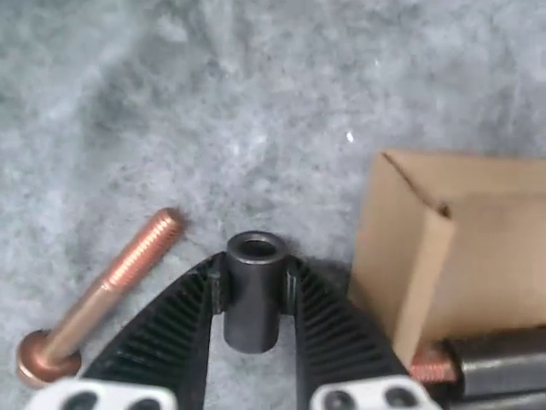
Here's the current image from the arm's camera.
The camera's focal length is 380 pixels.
> Judging by depth only, is the surface at (425, 264) nearer to the viewer than the surface at (347, 256)?
A: Yes B: No
A: Yes
> Not the pixel distance, the real one: how far is the surface at (518, 246) from the surface at (425, 264)?
A: 12.8 cm B: 3.0 cm C: 1.4 cm D: 6.2 cm
D: 6.2 cm
> How much distance lies between the surface at (443, 195) and the surface at (325, 78), point to point?
A: 6.3 cm B: 4.1 cm
B: 4.1 cm
> In this picture, how far from the camera is the surface at (518, 246)?
A: 12.0 cm B: 50.5 cm C: 31.2 cm D: 19.3 cm
A: 12.0 cm
> Give me the depth of the surface at (443, 195).
A: 27.9 cm B: 8.3 cm C: 15.2 cm D: 51.3 cm
B: 8.3 cm
> How far off is the surface at (325, 78) from whoever took this picture?
A: 9.8 cm B: 5.3 cm C: 2.8 cm
A: 9.8 cm
> I'd like the distance from the camera to the surface at (193, 134).
A: 15.4 cm B: 23.3 cm C: 10.2 cm D: 6.7 cm
C: 10.2 cm
> What's the as-the-crow-flies distance from the surface at (193, 134) to the surface at (170, 334)?
A: 5.0 cm B: 3.3 cm
A: 5.0 cm
